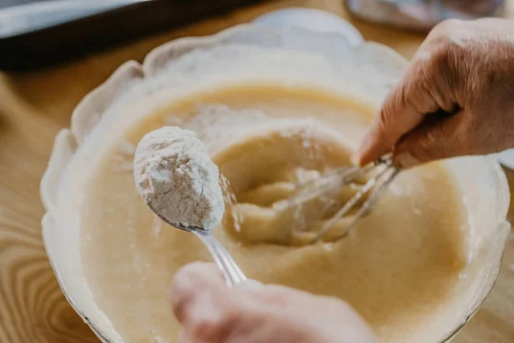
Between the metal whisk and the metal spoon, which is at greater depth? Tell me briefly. The metal whisk lies farther out.
